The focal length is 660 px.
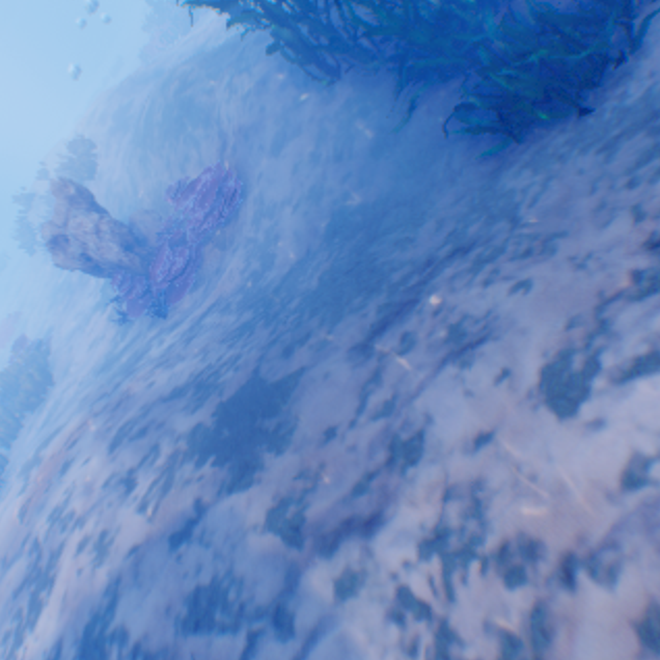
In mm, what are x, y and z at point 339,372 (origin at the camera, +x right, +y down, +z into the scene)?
(31, 337, 5938)

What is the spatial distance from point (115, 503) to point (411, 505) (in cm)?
352

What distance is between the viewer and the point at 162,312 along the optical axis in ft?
39.8

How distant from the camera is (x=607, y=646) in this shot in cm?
344

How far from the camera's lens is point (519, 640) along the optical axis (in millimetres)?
3727

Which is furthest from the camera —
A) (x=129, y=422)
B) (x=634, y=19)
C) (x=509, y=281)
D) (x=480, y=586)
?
(x=129, y=422)

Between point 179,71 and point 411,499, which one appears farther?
point 179,71

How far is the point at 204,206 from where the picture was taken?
37.4 ft

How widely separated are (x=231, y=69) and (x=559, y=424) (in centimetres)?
1061

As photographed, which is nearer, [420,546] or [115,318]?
[420,546]

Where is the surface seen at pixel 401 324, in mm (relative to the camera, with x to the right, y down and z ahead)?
(553, -78, 5831)

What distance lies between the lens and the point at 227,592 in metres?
5.07

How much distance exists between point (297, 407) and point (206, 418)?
134 cm

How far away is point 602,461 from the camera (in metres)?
3.81

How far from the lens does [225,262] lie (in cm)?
1141

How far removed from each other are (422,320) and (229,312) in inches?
182

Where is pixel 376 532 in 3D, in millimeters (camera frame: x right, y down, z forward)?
(250, 1274, 4594)

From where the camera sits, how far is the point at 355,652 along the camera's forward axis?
430cm

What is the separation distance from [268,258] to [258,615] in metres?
6.04

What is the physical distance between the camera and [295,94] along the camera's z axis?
10.6 metres

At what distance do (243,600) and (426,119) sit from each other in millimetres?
6003

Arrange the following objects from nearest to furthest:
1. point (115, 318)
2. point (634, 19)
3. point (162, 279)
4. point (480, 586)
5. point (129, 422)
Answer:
point (480, 586) → point (634, 19) → point (129, 422) → point (162, 279) → point (115, 318)

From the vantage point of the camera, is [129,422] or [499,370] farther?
[129,422]
